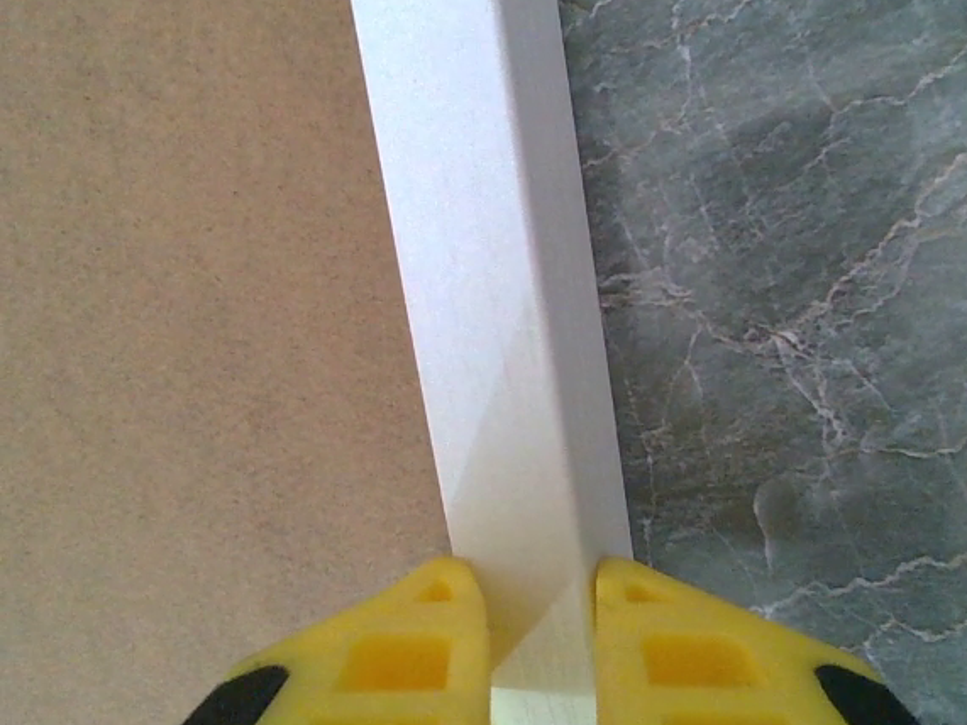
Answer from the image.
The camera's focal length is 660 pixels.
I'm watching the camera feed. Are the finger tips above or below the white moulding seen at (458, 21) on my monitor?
below
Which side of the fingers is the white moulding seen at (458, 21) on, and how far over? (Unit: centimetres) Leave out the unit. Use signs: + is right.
-1.1
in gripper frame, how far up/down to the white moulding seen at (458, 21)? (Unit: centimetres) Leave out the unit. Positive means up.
7.3
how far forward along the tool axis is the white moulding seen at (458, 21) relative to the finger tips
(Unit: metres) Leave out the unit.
0.018
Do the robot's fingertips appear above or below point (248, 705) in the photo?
above
